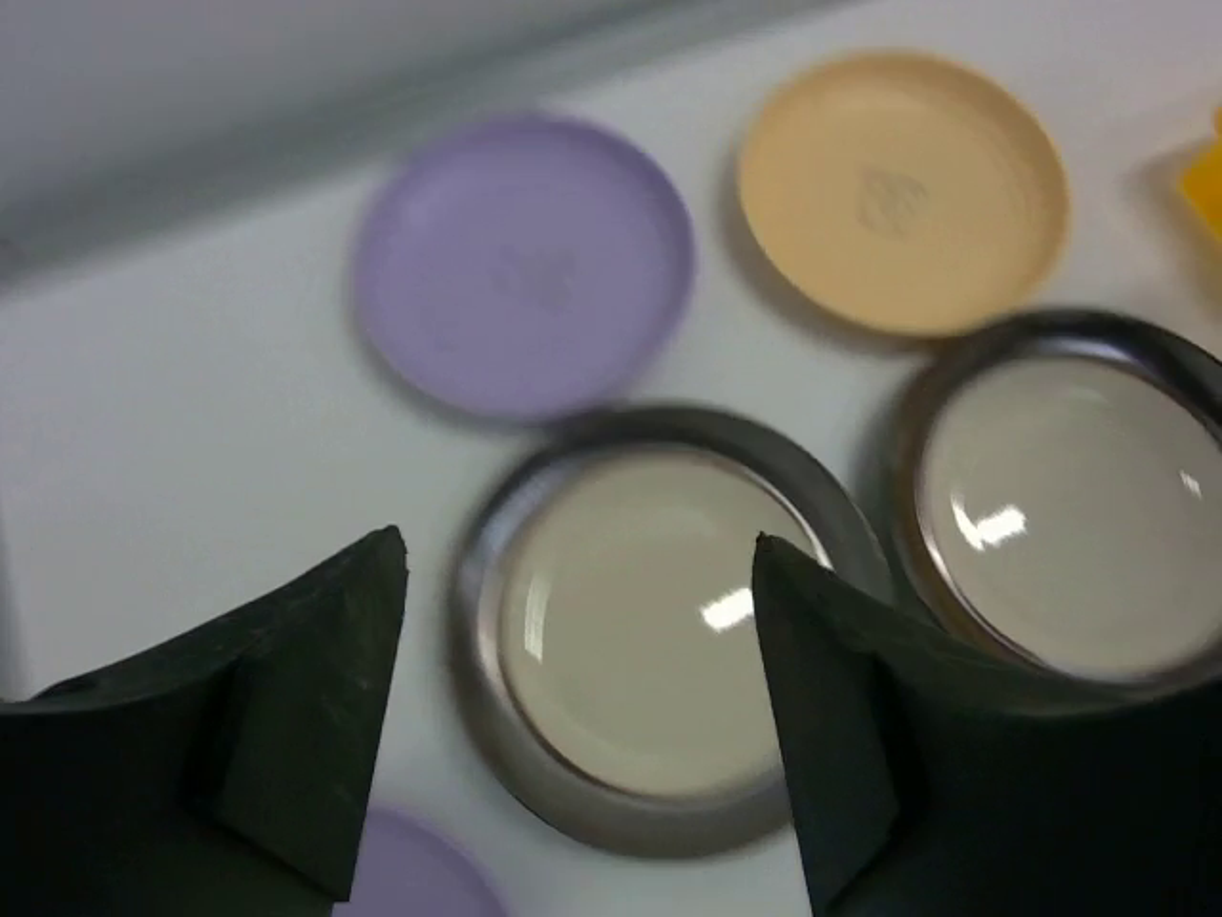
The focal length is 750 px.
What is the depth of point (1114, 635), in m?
0.386
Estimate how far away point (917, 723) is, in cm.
7.1
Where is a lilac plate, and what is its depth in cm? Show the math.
Location: (527, 253)
Edge pixels: (382, 195), (667, 338)
Apparent size = sqrt((667 - 382)**2 + (338 - 195)**2) = 319 px
Physical size ~ 19.3 cm
Depth = focal length * physical size / apparent size = 750 * 19.3 / 319 = 45.4 cm
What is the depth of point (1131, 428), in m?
0.419
